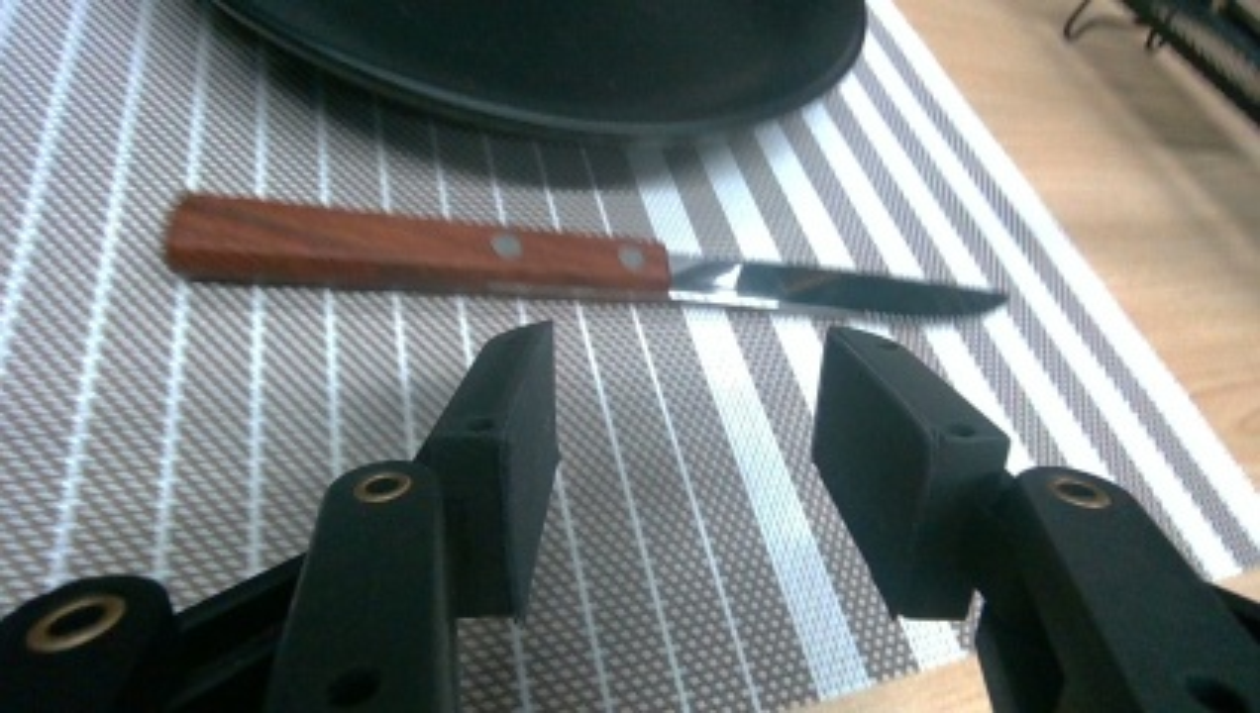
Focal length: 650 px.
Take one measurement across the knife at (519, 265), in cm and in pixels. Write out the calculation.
Physical size ≈ 19.8 cm
Edge pixels: (167, 233), (990, 308)
Size in the image = √((990 - 167)² + (308 - 233)²) = 826 px
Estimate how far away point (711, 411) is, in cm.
14.0
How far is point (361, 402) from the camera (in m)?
0.12
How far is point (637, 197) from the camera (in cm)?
16.9
